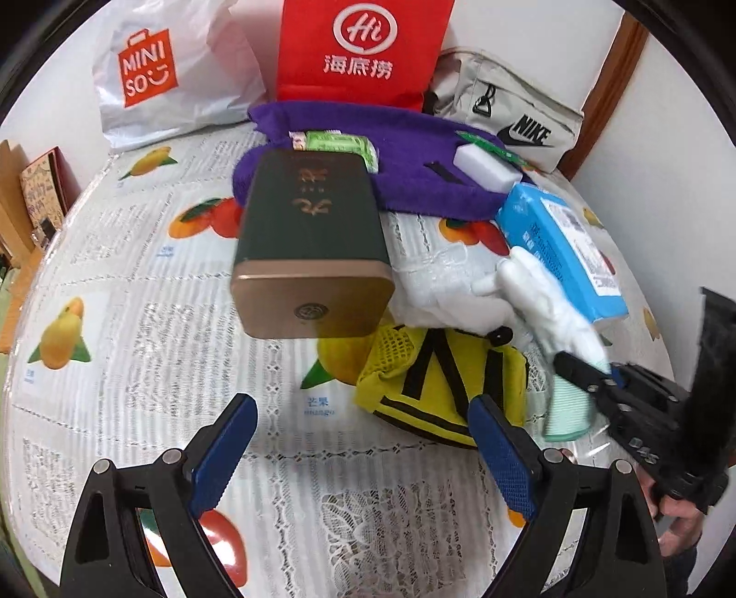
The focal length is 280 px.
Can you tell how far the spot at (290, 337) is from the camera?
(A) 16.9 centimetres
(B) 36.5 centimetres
(A) 16.9 centimetres
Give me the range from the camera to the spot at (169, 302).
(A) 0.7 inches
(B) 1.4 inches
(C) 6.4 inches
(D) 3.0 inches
(C) 6.4 inches
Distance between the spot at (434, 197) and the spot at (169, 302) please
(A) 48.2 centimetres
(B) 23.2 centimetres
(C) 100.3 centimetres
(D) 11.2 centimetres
(B) 23.2 centimetres
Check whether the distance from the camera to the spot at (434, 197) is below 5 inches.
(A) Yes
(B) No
(B) No
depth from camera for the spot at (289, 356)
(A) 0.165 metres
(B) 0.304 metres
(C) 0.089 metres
(A) 0.165 metres
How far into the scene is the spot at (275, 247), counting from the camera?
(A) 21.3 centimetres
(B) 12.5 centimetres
(B) 12.5 centimetres
